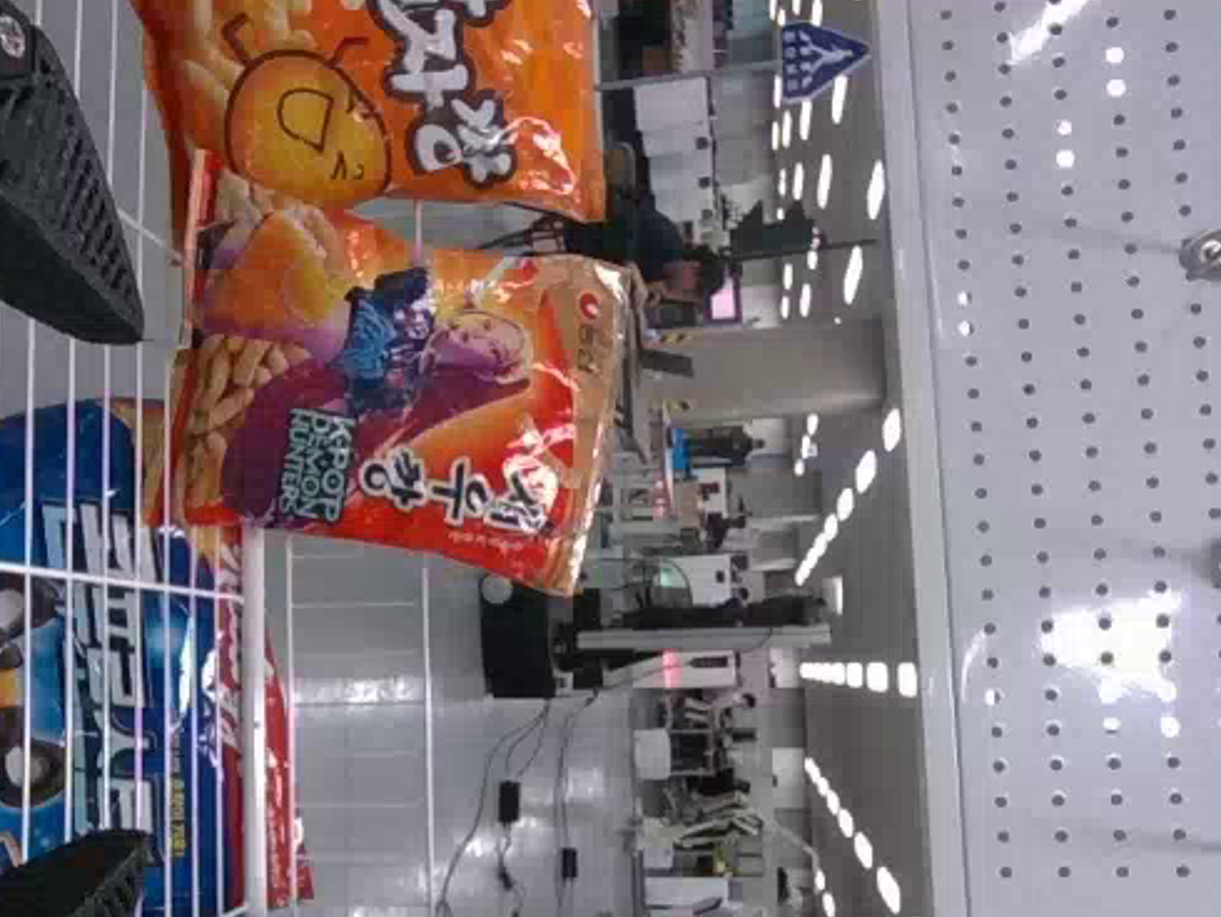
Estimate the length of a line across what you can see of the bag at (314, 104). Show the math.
Physical size ≈ 21.1 cm
Endpoints: (160, 104), (594, 104)
Size in the image = 594 − 160 = 434 px
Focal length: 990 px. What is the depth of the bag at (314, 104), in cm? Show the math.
Distance = focal length × physical size ÷ size in the image = 990 × 21.1 ÷ 434 = 48.1 cm
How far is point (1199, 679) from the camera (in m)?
0.435
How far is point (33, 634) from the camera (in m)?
0.473
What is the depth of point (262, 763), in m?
0.522
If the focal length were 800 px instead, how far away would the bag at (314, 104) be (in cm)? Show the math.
Distance = focal length × physical size ÷ size in the image = 800 × 21.1 ÷ 434 = 38.9 cm
